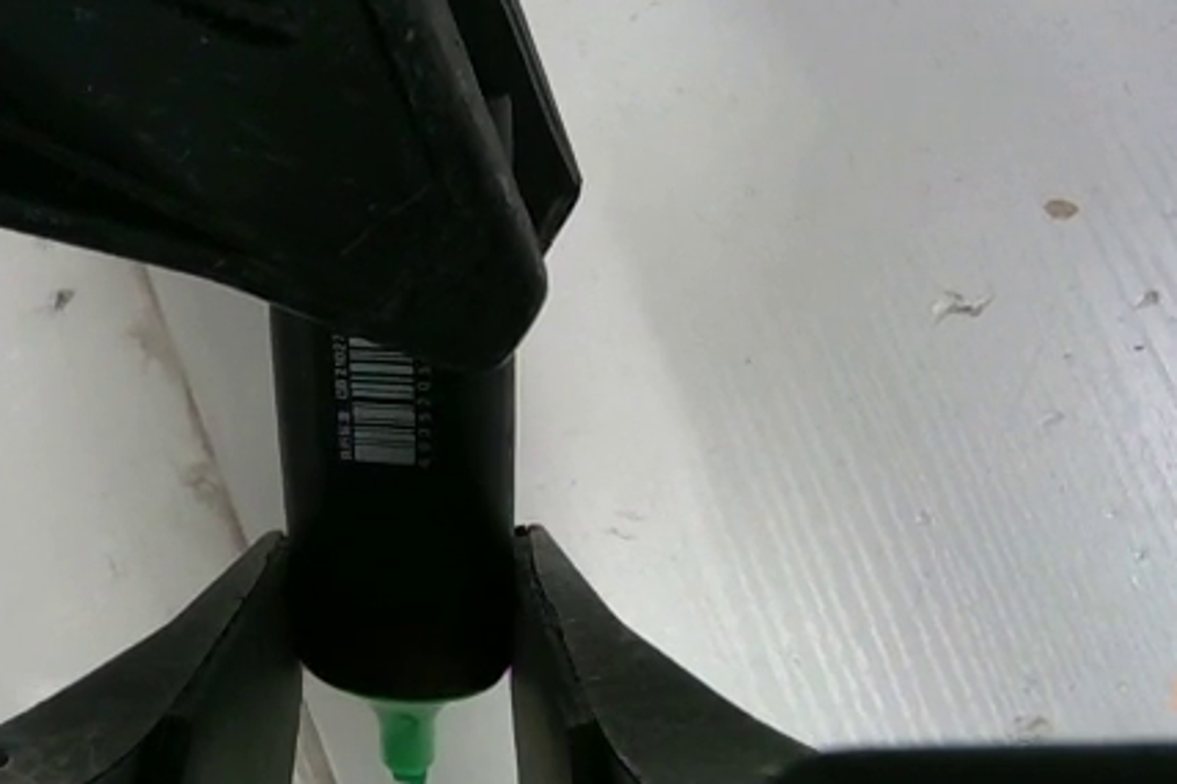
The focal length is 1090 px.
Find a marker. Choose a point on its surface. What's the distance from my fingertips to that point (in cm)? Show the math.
Where the fingertips would meet: pixel (410, 553), depth ≈ 14.9 cm
Marker: pixel (397, 444), depth ≈ 12.2 cm
Ahead = object depth − fingertip depth = 12.2 − 14.9 = -2.7 cm
Right of the fingertips ≈ 0.0 cm
Down from the fingertips ≈ -1.6 cm
Total distance = √(ahead² + right² + down²) = √((-2.7)² + 0.0² + (-1.6)²) = 3.1 cm
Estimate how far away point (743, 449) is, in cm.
24.4
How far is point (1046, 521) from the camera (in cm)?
22.3
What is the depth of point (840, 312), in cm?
23.7
